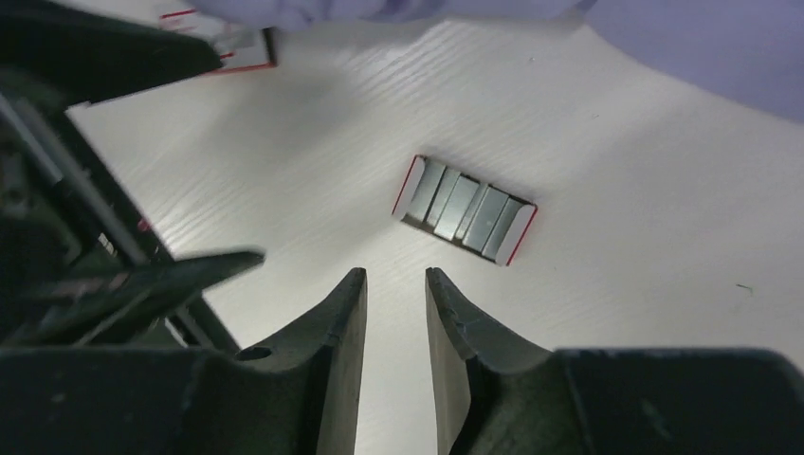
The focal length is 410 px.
Operator: quick check: the purple cloth @ (x=724, y=43) left or right of the tool tip
Robot: Right, judging by the image.
Operator: From this vantage point, how far off is the purple cloth @ (x=724, y=43)?
Robot: Around 16.8 cm.
